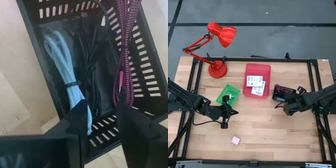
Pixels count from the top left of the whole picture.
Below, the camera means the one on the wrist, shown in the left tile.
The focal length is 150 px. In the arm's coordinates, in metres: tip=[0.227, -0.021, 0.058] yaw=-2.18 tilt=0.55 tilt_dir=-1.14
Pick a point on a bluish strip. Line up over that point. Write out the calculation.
Bluish strip: at (63, 60)
Spot straight below the gripper: (81, 105)
Error right in the image ≈ -0.026 m
Error up in the image ≈ 0.043 m
Image right, in the arm's axes = (cos(yaw), sin(yaw)) = (cos(-2.18), sin(-2.18)) = (-0.572, -0.820)
Image up, in the arm's axes = (-sin(yaw), cos(yaw)) = (0.820, -0.572)
Move = error right × image right + error up × image up = -0.026 × (-0.572, -0.820) + 0.043 × (0.820, -0.572) = (0.050, -0.003) m
Goal = tip + move = (0.227, -0.021) + (0.050, -0.003) = (0.277, -0.024) m
Length of the move = √(0.050² + (-0.003)²) = 0.050 m
Already lined up (within 0.02 m)? 0.050 ≥ 0.02, so no
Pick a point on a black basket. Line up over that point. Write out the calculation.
Black basket: at (95, 60)
Spot straight below the gripper: (81, 105)
Error right in the image ≈ 0.014 m
Error up in the image ≈ 0.053 m
Image right, in the arm's axes = (cos(yaw), sin(yaw)) = (cos(-2.18), sin(-2.18)) = (-0.572, -0.820)
Image up, in the arm's axes = (-sin(yaw), cos(yaw)) = (0.820, -0.572)
Move = error right × image right + error up × image up = 0.014 × (-0.572, -0.820) + 0.053 × (0.820, -0.572) = (0.035, -0.042) m
Goal = tip + move = (0.227, -0.021) + (0.035, -0.042) = (0.262, -0.063) m
Length of the move = √(0.035² + (-0.042)²) = 0.055 m
Already lined up (within 0.02 m)? 0.055 ≥ 0.02, so no
